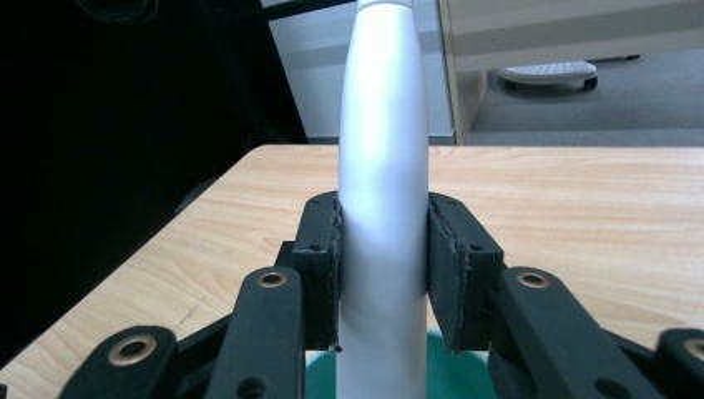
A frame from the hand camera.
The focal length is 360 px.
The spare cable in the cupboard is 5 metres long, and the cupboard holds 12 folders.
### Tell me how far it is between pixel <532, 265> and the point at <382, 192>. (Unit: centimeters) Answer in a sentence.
It's about 21.9 cm.

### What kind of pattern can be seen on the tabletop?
Light wood grain

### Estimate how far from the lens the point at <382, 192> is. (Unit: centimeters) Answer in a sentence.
I'd estimate 8.8 cm.

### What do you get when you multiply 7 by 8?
Multiplying 7 by 8 gives 56.

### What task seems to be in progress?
Picking up or placing an object

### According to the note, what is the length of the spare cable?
The spare cable is 5 metres long.

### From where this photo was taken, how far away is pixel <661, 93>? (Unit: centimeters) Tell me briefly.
About 135.5 cm from the camera.

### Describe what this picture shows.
A black two-fingered gripper holds a smooth, white, tapered object upright above something green on a light wooden table.

